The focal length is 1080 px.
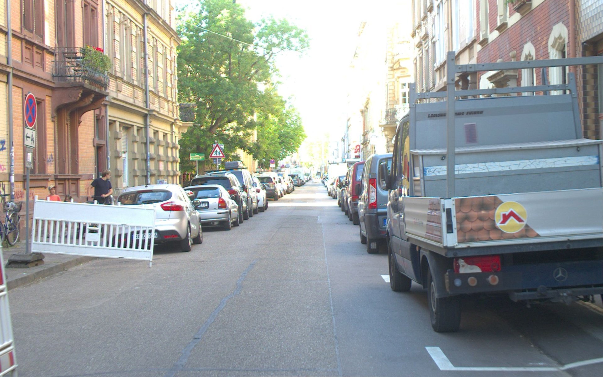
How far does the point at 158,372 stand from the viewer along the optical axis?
8061 millimetres

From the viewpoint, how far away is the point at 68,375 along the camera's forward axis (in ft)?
27.0

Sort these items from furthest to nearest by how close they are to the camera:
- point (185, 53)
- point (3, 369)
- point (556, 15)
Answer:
point (185, 53), point (556, 15), point (3, 369)

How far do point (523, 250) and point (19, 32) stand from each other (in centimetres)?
1827

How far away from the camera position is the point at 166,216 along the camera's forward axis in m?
22.1

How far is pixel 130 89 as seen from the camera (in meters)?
38.7

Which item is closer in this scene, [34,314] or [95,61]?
[34,314]

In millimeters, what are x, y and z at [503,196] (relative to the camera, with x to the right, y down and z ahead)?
(2067, 121, 10893)

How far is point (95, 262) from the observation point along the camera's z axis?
66.6 ft

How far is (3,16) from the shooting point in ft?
78.2

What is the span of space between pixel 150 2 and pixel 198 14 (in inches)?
842

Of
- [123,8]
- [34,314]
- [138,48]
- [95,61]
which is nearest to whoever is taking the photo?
[34,314]

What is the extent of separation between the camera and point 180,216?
22.2 m

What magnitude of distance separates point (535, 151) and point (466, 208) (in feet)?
7.47

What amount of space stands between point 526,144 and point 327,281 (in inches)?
180

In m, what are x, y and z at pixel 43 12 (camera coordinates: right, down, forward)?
(-6.44, -4.31, 27.10)

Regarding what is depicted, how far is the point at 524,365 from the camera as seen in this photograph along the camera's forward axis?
337 inches

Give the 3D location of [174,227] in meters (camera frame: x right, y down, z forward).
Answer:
(-2.57, 0.87, 22.06)

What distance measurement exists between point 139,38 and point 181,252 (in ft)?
70.5

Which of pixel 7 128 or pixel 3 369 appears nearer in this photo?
pixel 3 369

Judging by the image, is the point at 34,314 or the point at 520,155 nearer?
the point at 520,155

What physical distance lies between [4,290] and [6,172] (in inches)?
644

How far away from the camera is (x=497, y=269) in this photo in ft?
29.9
